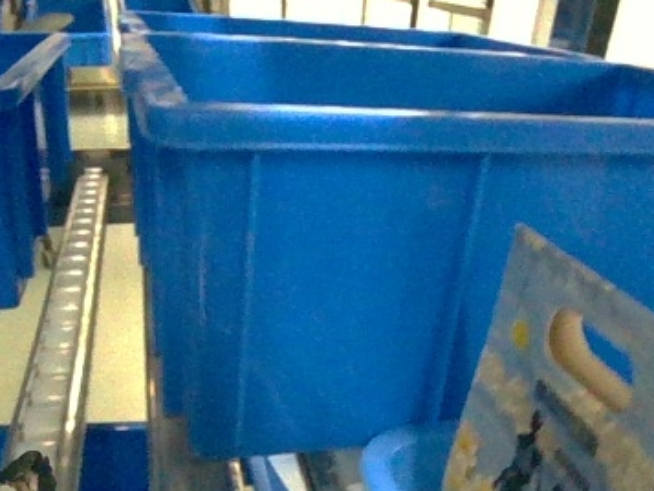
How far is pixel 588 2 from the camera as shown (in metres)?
0.840

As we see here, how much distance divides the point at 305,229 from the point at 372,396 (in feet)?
0.318

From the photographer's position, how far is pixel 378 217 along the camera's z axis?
0.315 meters

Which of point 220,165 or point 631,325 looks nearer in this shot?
point 631,325

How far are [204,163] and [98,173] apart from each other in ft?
2.335

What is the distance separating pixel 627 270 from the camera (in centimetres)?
37.2

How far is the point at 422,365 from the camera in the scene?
1.161ft

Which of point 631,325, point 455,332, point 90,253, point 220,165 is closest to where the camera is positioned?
point 631,325

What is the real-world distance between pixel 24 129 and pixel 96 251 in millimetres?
149

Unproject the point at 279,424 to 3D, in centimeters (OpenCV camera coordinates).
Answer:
(-2.3, 8.5, 34.3)

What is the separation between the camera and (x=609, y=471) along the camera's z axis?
21.5 cm

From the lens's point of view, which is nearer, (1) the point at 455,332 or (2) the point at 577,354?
(2) the point at 577,354

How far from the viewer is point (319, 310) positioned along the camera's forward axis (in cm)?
32.5

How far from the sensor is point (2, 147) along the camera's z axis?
0.519 meters

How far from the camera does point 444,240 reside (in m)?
0.329

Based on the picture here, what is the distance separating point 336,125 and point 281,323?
0.292 feet

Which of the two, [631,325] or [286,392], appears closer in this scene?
[631,325]

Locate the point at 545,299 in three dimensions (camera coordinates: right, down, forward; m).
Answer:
(0.074, 0.019, 0.253)

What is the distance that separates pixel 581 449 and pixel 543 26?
77.3 cm

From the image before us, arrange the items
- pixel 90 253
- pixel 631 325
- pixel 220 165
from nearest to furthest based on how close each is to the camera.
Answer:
pixel 631 325 < pixel 220 165 < pixel 90 253

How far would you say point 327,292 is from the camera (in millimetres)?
322

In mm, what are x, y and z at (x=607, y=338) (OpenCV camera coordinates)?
(83, 28, 222)

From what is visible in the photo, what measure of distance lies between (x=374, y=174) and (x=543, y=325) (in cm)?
9.5
